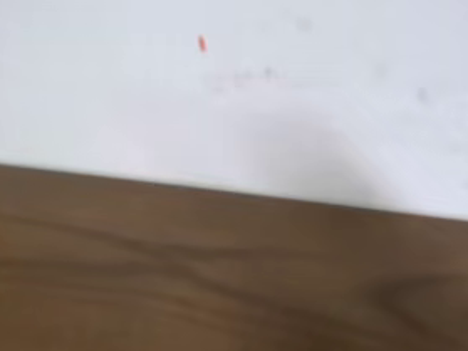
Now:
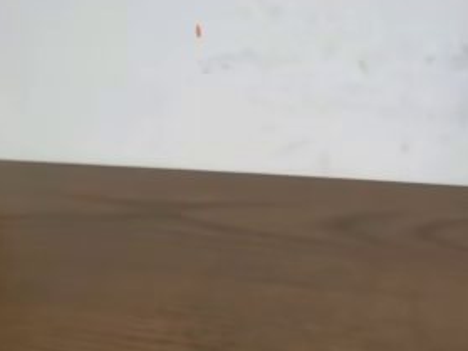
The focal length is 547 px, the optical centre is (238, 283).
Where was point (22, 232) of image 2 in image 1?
[13, 290]
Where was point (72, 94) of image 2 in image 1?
[56, 104]
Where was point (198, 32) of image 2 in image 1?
[202, 45]
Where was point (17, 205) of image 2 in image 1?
[8, 243]
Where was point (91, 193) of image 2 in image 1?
[89, 226]
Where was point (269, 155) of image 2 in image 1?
[298, 181]
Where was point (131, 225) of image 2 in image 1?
[133, 284]
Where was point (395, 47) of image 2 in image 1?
out of view
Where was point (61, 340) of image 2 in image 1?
out of view
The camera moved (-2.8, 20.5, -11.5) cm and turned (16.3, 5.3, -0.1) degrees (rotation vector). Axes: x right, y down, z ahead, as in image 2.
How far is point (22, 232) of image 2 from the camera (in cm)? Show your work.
In image 1: (13, 290)
Lens distortion: small
With the camera's turn undone = (13, 290) rotated by (-16.3, -5.3, 0.1) degrees = (-62, 454)
Parallax in y = 454 - 232 = 222 px
Pixels from centre = 454 - 283 = 171 px
Depth = (focal length * move down - pixels from centre * move ahead) / parallax = (547 * 20.5 - 171 * (-11.5)) / 222 = (11213.5 - (-1966.5)) / 222 = 13180 / 222 = 59.4 cm
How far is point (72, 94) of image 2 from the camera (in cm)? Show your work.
In image 1: (56, 104)
Lens distortion: small
With the camera's turn undone = (56, 104) rotated by (-16.3, -5.3, 0.1) degrees = (9, 262)
Parallax in y = 262 - 94 = 168 px
Pixels from centre = 262 - 283 = -21 px
Depth = (focal length * move down - pixels from centre * move ahead) / parallax = (547 * 20.5 - (-21) * (-11.5)) / 168 = (11213.5 - 241.5) / 168 = 10972 / 168 = 65.3 cm
